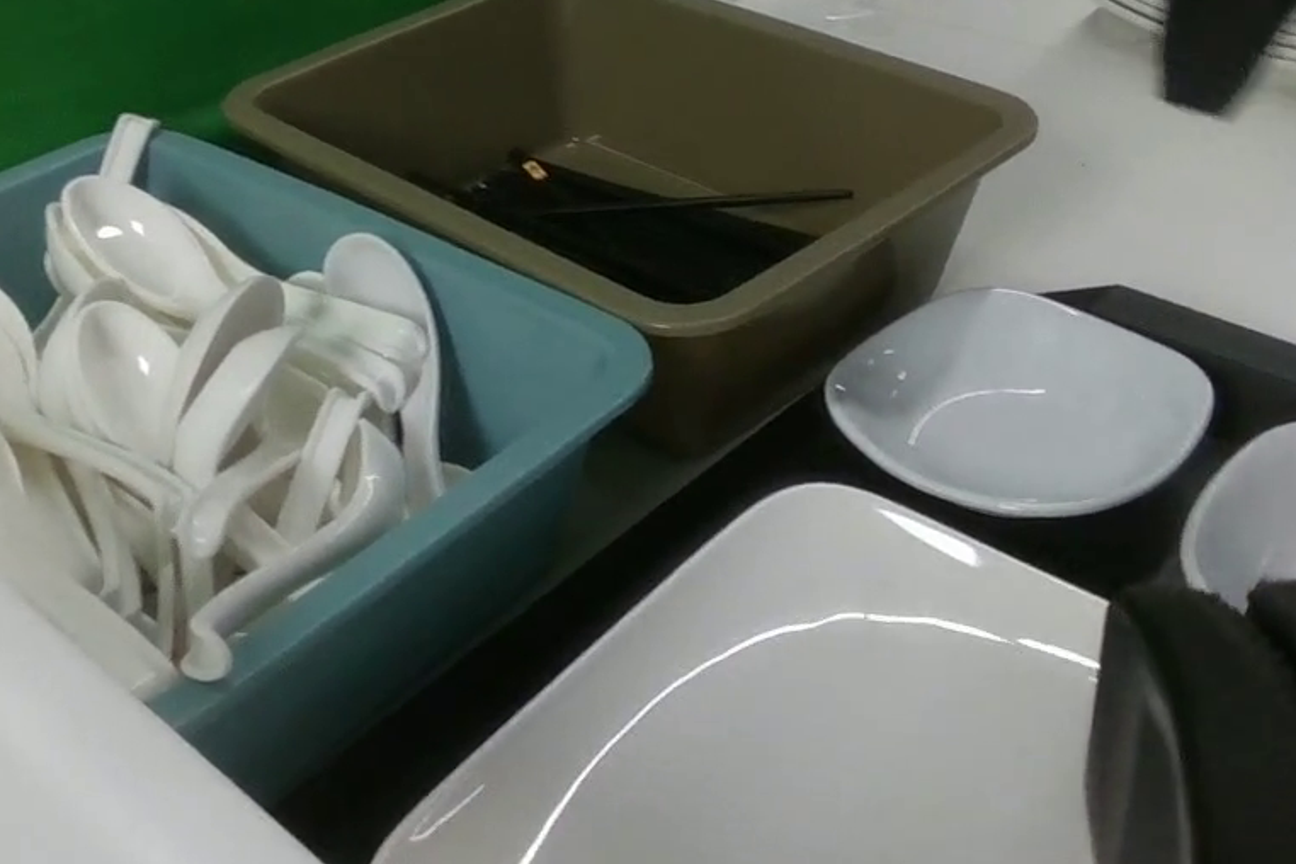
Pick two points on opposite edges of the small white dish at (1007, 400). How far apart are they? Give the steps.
Real size ~ 12.8 cm
Edge pixels: (858, 348), (1175, 466)
Size in pixels = sqrt((1175 - 858)**2 + (466 - 348)**2) = 338 px
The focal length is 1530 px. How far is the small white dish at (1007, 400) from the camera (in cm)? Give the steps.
Distance from the camera = focal length * real size / size in pixels = 1530 * 12.8 / 338 = 57.9 cm
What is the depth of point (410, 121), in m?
0.75
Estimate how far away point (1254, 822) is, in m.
0.09
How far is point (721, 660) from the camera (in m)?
0.50
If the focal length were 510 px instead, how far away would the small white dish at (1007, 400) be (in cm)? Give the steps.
Distance from the camera = focal length * real size / size in pixels = 510 * 12.8 / 338 = 19.3 cm
